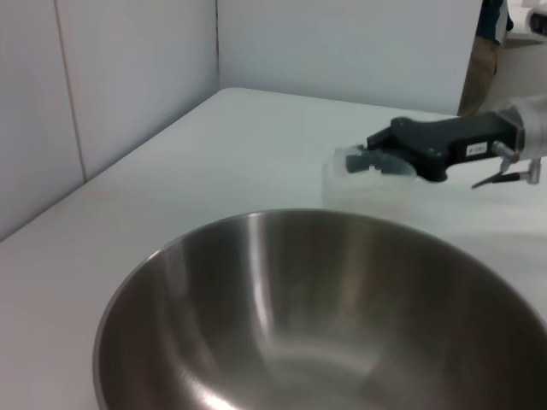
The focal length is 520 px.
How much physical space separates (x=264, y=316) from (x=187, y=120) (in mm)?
441

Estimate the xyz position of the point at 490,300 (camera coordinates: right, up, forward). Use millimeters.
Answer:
(125, -53, 296)

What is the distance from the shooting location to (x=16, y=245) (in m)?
0.465

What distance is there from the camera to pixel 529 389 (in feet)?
0.849

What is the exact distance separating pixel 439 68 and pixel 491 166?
0.703 ft

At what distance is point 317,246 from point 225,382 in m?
0.105

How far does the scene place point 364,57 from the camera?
79.7 centimetres

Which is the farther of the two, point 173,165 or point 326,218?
point 173,165

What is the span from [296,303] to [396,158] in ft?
0.607

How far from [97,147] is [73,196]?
73 millimetres

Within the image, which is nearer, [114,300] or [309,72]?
[114,300]

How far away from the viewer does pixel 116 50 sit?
58.4 cm

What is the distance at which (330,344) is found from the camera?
357 millimetres

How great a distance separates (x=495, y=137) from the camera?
1.467 feet

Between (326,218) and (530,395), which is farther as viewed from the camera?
(326,218)

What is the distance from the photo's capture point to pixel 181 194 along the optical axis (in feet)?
1.811

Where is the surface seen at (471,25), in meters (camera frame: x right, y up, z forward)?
(0.284, 0.255, 0.734)

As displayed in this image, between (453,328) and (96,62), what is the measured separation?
44.0 cm

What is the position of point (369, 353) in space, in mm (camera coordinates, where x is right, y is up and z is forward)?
(68, -98, 350)

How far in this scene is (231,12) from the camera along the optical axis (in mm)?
829

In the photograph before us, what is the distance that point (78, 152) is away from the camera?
553 mm

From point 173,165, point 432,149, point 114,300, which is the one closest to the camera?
point 114,300

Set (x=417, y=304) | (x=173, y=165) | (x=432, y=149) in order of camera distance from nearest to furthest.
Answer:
1. (x=417, y=304)
2. (x=432, y=149)
3. (x=173, y=165)
